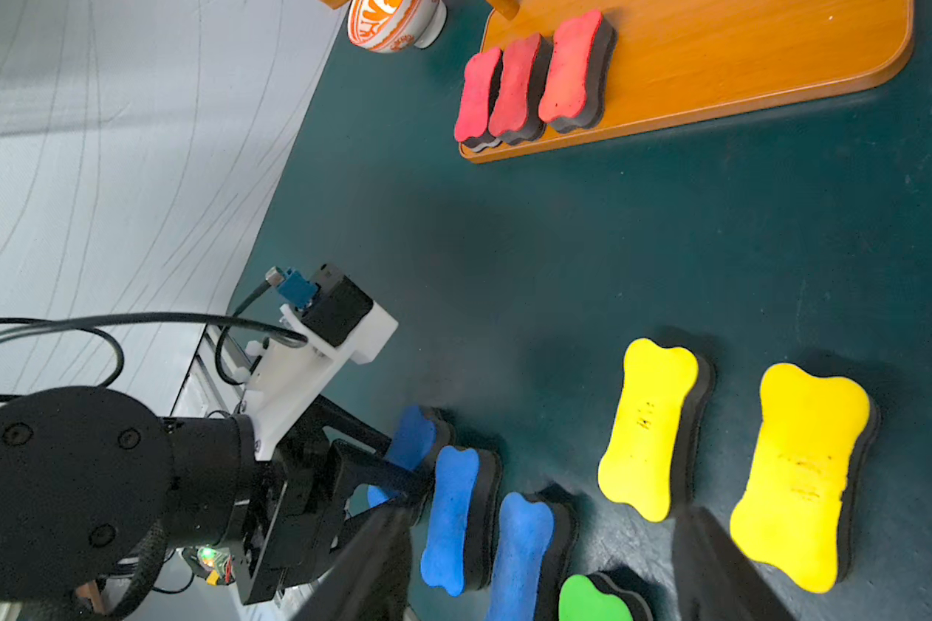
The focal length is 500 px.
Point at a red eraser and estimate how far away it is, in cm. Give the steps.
Position in the image: (480, 73)
Edge pixels: (475, 151), (480, 53)
Size in the image = sqrt((480 - 475)**2 + (151 - 53)**2) = 98 px
Physical size ~ 7.2 cm
Depth = focal length * physical size / size in the image = 500 * 7.2 / 98 = 36.7 cm
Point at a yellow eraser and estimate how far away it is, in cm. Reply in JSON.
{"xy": [790, 516], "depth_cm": 18.3}
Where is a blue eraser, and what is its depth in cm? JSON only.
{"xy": [535, 522], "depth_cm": 24.6}
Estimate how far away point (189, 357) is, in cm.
66.7
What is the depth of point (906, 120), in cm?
21.1
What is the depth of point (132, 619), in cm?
55.4
